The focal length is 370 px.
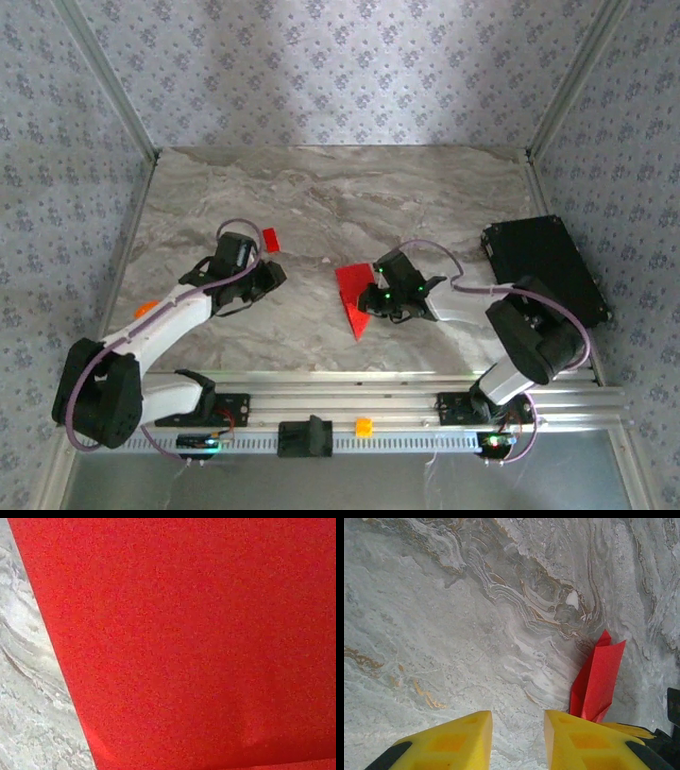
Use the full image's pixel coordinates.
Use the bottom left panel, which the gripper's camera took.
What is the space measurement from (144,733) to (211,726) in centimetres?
2.6

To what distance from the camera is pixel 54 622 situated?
13.6 centimetres

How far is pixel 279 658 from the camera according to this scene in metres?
0.083

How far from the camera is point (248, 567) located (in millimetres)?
86

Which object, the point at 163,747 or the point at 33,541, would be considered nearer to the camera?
the point at 163,747

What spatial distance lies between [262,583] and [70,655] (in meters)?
0.076

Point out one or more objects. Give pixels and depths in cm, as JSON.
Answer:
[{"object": "sheet", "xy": [246, 617], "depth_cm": 8.7}]

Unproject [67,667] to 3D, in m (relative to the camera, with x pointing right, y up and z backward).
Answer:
(-0.036, -0.009, -0.134)

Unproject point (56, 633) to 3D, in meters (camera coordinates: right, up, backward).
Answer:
(-0.040, 0.003, -0.136)

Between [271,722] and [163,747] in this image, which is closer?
[271,722]

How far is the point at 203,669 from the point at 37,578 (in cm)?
7.7

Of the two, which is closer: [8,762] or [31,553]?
[31,553]

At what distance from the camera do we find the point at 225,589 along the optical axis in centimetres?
9.0

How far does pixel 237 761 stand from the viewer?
93 mm

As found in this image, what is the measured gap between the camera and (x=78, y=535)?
0.122 metres

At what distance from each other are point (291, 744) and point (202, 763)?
0.090ft

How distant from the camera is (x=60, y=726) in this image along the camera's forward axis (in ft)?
0.473

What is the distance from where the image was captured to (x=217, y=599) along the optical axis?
0.301 ft
